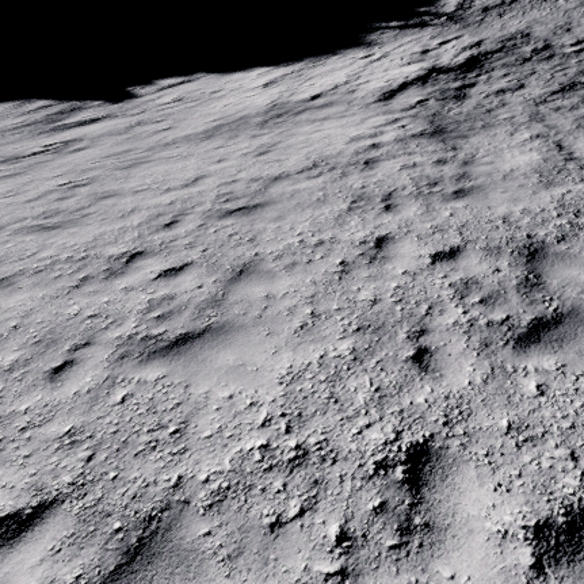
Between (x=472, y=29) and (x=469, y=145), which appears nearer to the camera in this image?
(x=469, y=145)

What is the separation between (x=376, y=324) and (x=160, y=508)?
9.94 feet

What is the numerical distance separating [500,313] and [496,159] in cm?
577

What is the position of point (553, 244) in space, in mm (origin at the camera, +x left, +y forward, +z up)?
(-3717, 6224, 651)

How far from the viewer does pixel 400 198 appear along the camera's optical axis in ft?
27.3

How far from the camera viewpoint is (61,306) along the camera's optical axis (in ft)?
20.7

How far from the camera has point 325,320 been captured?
5.31m

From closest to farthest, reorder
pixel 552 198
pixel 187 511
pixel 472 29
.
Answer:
pixel 187 511, pixel 552 198, pixel 472 29

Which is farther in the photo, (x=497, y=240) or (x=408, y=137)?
(x=408, y=137)

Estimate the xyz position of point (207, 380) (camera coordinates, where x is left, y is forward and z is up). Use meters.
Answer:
(0.90, 4.61, -0.96)

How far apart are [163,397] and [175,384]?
0.21 meters

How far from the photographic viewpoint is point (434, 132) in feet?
38.5

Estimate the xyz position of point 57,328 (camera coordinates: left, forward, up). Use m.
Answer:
(3.16, 5.83, -0.51)

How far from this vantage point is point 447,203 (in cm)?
785

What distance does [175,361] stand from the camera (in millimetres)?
4954

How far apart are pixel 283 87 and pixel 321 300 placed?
15853 millimetres

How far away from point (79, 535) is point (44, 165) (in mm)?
13753

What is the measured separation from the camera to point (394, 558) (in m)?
2.81

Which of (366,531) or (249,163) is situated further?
(249,163)

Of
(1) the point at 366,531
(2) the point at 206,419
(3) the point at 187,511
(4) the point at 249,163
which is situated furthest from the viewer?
(4) the point at 249,163

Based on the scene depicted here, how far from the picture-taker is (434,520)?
3.01m

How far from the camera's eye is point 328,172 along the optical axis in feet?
33.1

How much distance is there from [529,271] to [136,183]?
9.28 m
